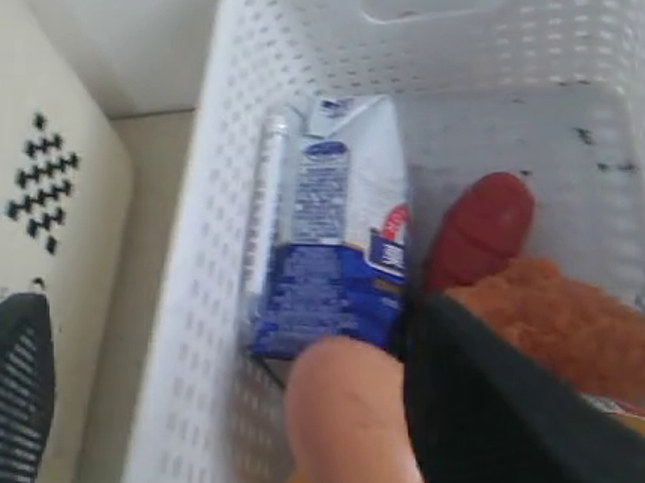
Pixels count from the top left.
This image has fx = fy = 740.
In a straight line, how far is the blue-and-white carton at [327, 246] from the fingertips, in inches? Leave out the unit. 5.2
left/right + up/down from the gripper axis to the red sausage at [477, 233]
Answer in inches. 3.4 right / 1.8 down
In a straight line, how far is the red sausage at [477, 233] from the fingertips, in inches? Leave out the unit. 6.3
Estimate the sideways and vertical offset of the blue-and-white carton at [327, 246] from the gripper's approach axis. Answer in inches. 1.3 right / 1.8 down
